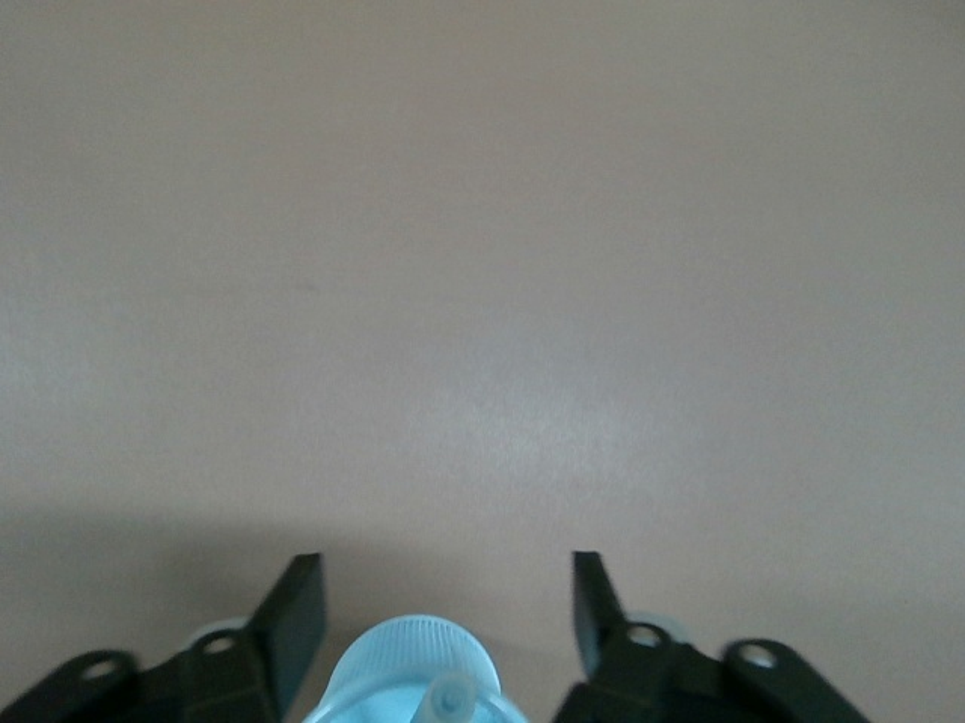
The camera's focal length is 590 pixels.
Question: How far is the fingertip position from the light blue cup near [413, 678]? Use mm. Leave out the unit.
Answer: 71

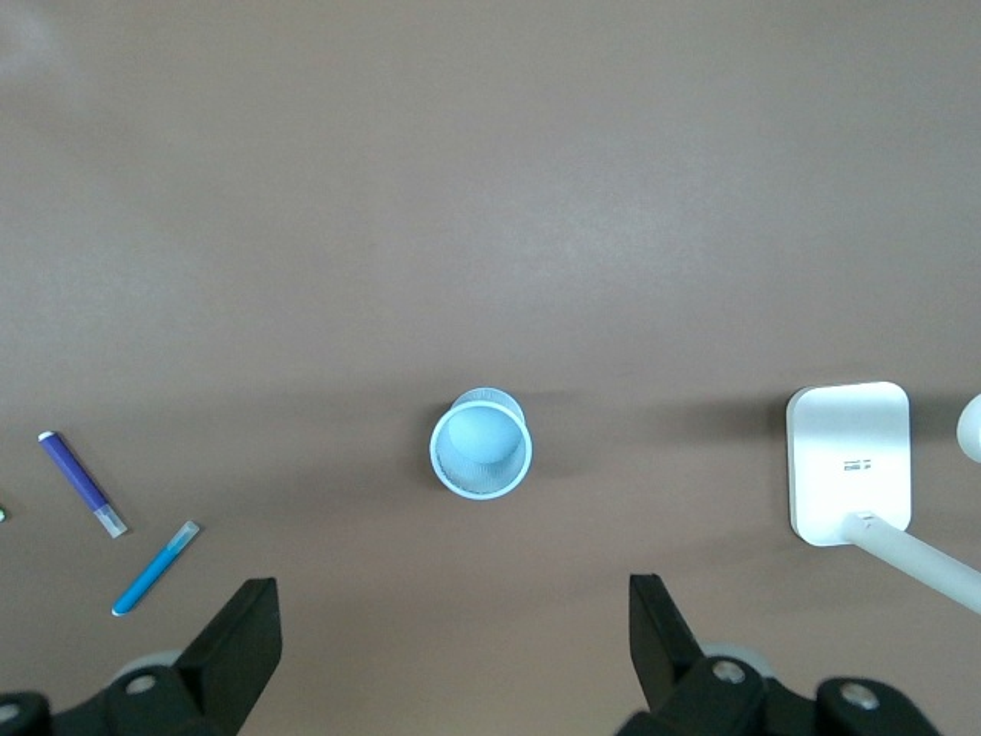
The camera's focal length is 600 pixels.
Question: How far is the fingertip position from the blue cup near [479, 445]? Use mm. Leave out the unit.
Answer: 439

